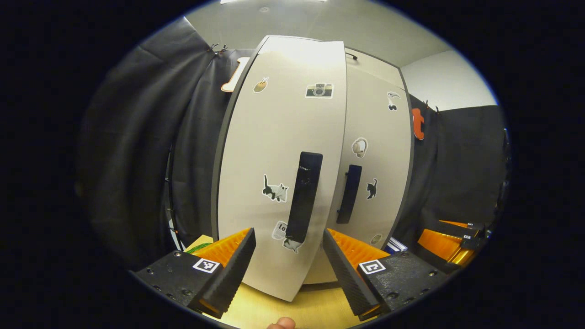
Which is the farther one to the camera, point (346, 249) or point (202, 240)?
point (202, 240)

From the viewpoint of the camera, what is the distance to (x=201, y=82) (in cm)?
57.8

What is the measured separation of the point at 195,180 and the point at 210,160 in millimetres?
147

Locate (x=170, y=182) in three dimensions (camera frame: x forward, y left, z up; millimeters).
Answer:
(538, 608, -88)

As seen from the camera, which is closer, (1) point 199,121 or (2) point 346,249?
(2) point 346,249

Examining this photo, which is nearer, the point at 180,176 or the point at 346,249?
the point at 346,249

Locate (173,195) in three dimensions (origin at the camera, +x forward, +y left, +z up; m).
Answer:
(0.550, 0.605, -0.165)

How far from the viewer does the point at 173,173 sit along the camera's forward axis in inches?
21.63

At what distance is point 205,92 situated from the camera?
59.6cm

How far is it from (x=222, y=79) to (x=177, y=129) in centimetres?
39.4

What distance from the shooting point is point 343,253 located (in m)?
0.089

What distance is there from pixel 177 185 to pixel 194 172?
0.133 m

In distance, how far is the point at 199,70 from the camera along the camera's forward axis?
53.2 centimetres

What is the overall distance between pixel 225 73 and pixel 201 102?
239 mm

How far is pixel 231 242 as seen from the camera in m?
0.106

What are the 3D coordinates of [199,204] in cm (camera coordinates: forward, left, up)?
(62.4, 47.5, -21.7)

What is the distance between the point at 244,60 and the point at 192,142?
0.622 m

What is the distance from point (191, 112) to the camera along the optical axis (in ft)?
1.869

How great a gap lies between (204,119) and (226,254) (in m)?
0.735

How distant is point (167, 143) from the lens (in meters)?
0.479

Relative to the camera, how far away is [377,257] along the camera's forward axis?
0.239 ft
